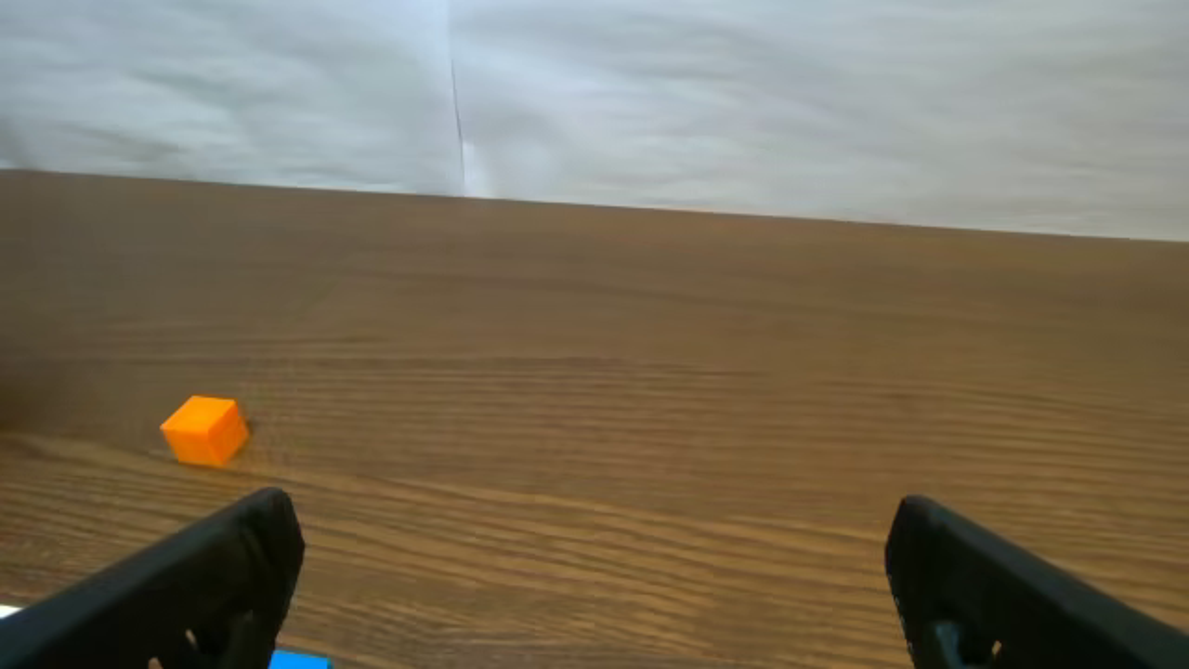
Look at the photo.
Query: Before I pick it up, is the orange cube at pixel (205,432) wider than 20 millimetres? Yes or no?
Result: Yes.
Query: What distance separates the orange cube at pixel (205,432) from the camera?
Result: 317 millimetres.
